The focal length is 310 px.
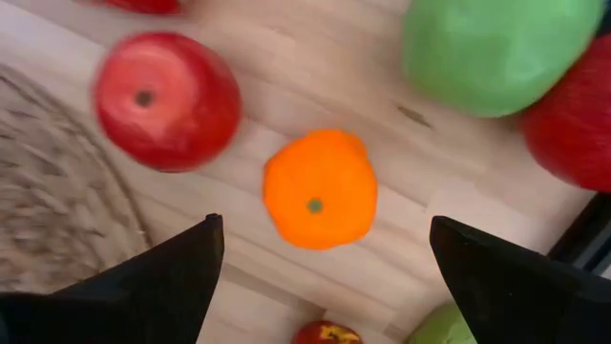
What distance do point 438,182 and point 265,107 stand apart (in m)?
0.131

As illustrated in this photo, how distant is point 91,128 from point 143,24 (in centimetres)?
8.8

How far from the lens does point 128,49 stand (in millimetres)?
148

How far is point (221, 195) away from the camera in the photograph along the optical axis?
0.769ft

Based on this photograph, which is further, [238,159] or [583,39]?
[238,159]

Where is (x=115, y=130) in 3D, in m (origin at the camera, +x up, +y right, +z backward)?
(0.022, -0.093, -0.152)

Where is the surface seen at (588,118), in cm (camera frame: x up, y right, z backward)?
(2.5, 12.9, -13.8)

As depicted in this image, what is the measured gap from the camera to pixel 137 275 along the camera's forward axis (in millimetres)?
62

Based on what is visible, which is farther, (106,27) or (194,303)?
(106,27)

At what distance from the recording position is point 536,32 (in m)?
0.120

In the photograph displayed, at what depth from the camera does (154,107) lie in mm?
151

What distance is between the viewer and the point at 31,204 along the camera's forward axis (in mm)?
243

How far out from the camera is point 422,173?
0.703ft

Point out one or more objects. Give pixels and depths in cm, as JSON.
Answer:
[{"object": "green fruit", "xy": [501, 48], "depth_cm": 12.4}, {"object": "red apple", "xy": [168, 100], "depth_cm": 15.1}, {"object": "orange fruit", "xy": [320, 189], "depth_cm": 16.5}]

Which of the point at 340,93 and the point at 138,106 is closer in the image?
the point at 138,106

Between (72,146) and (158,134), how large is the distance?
4.92 inches

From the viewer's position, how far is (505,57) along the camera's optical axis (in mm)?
126

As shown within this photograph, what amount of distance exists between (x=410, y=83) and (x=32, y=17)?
0.256 metres
